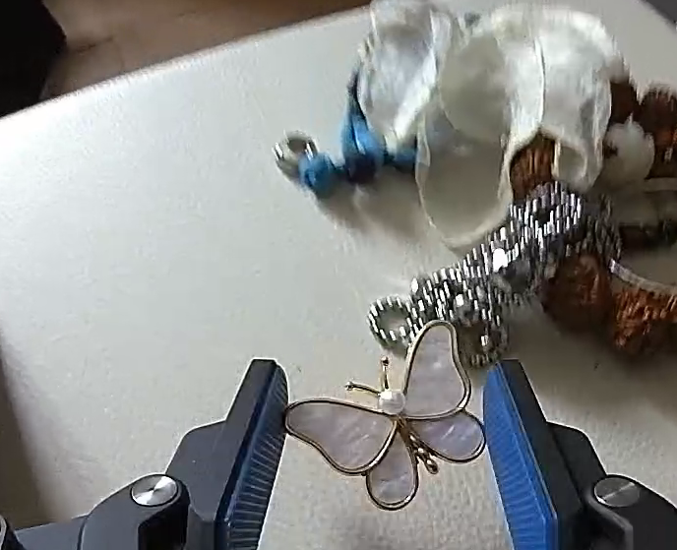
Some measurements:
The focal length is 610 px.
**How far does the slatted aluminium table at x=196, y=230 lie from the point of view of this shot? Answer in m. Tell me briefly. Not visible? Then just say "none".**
none

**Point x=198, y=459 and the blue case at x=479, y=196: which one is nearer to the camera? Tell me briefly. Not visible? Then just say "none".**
none

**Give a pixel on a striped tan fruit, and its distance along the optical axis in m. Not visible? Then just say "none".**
none

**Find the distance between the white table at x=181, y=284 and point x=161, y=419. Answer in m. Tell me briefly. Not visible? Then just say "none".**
I get 0.039 m.

